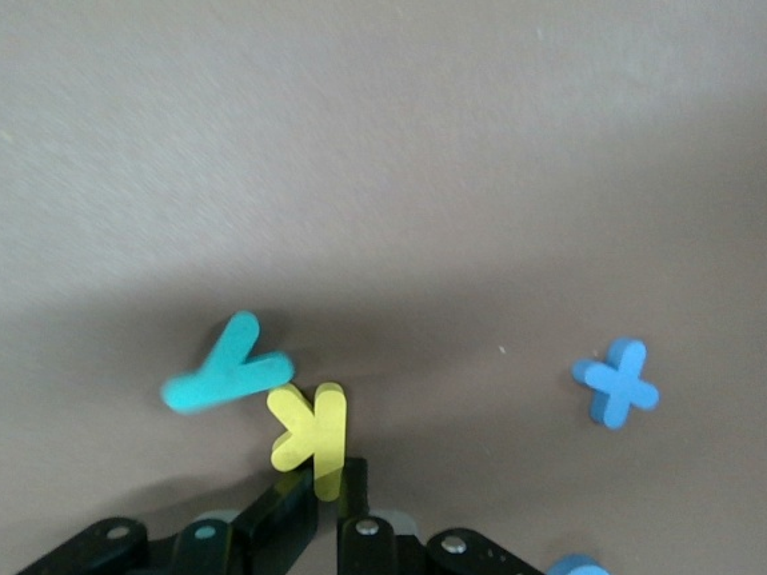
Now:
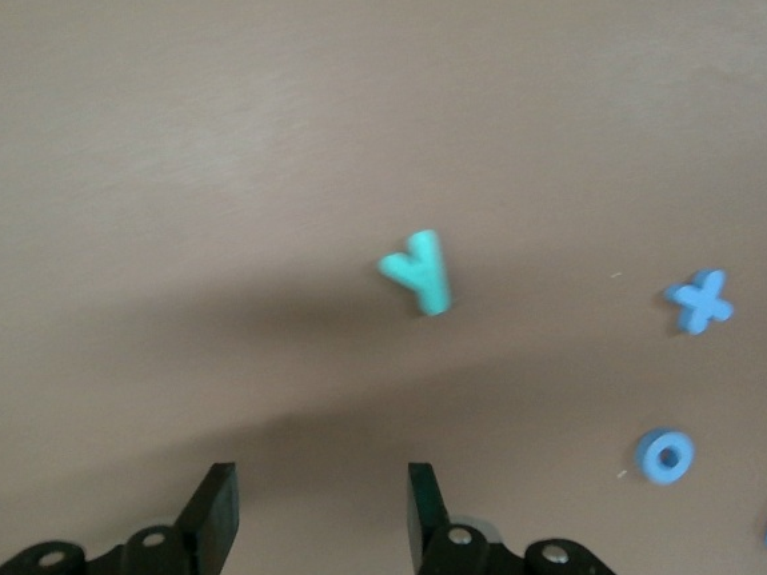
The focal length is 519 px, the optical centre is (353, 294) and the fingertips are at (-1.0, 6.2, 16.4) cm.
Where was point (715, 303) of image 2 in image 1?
[636, 386]
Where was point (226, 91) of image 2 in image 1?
out of view
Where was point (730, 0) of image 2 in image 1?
out of view
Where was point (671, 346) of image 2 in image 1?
[583, 443]
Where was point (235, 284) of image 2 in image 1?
out of view
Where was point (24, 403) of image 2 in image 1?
out of view
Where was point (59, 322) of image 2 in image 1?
out of view
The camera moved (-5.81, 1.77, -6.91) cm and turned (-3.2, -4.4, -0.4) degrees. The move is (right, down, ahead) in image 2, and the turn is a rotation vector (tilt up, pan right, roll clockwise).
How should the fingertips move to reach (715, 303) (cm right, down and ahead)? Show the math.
Same point in image 1: (636, 386)
Lens distortion: small
Corrected for the turn = (636, 386) rotated by (3.2, 4.4, 0.4) degrees = (687, 362)
Parallax in y = 362 - 303 = 59 px
Pixels from centre = 362 - 294 = 68 px
Depth = (focal length · move down - pixels from centre · move ahead) / parallax = (519 · 1.77 - 68 · (-6.91)) / 59 = (918.63 - (-469.88)) / 59 = 1388.51 / 59 = 23.5 cm
Right of the camera ≈ 16.6 cm
Down from the camera ≈ 0.4 cm
From the fingertips = (right, down, depth) - fingertips = (16.6, 0.4, 23.5) - (-1.0, 6.2, 16.4) = (17.6, -5.8, 7.1) cm
Between the fingers? no
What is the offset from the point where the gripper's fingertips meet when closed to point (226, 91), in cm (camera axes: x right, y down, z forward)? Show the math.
Same point in image 1: out of view, so can't triangulate
Estimated depth ≈ 19.8 cm
Right of the camera = (x - centre x) · depth / focal length = (226 - 353) · 19.8 / 519 = -4.8 cm
Down from the camera = (y - centre y) · depth / focal length = (91 - 294) · 19.8 / 519 = -7.7 cm
From the fingertips = (right, down, depth) - fingertips = (-4.8, -7.7, 19.8) - (-1.0, 6.2, 16.4) = (-3.8, -13.9, 3.4) cm
Between the fingers? no
